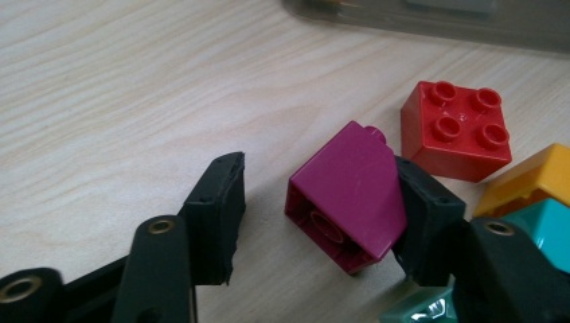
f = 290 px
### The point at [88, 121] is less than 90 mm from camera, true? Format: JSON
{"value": false}

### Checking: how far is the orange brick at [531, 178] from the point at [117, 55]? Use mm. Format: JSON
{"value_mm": 177}

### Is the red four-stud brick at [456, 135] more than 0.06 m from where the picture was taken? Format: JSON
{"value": true}

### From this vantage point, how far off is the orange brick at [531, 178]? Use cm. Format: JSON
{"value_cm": 8.9}

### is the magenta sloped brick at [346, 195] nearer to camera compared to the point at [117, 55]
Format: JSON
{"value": true}

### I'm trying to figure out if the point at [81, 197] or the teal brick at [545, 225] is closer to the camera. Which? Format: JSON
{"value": "teal brick at [545, 225]"}

